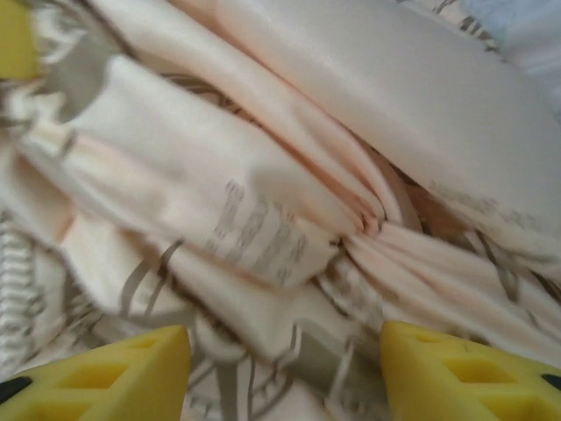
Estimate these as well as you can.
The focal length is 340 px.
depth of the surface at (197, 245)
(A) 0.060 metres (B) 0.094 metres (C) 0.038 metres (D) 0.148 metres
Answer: B
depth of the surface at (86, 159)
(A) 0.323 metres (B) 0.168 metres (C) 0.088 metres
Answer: C
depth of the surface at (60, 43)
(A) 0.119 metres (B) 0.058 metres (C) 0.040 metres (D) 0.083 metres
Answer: D
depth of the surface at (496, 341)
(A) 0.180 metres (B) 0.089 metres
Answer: B
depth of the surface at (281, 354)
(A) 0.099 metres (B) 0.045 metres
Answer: A
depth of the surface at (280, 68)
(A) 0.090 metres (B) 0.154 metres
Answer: A
